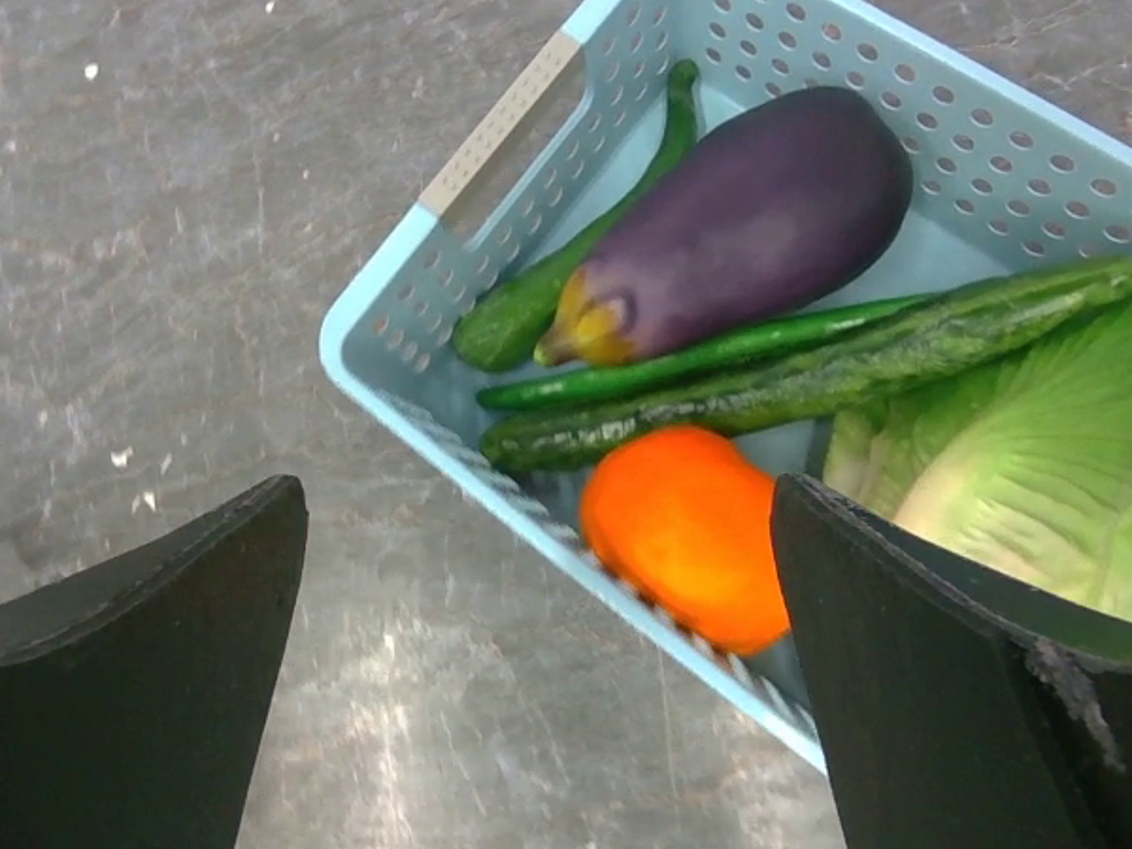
I need the length of the eggplant at [770, 217]. Report lengths in mm. Number only.

132

width of the eggplant at [770, 217], in mm? Number only.

60

Estimate the camera's range to the eggplant at [770, 217]. Report lengths in mm. Number only.

274

Give me the range from the camera to the basket at [1036, 193]. Report lengths in mm. Number only.

286

